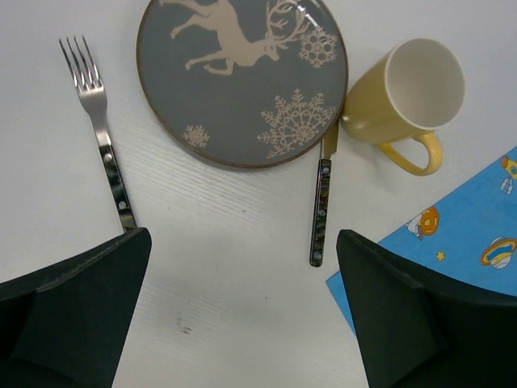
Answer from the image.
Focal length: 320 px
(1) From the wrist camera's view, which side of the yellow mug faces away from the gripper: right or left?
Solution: right
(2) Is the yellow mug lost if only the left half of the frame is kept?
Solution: yes
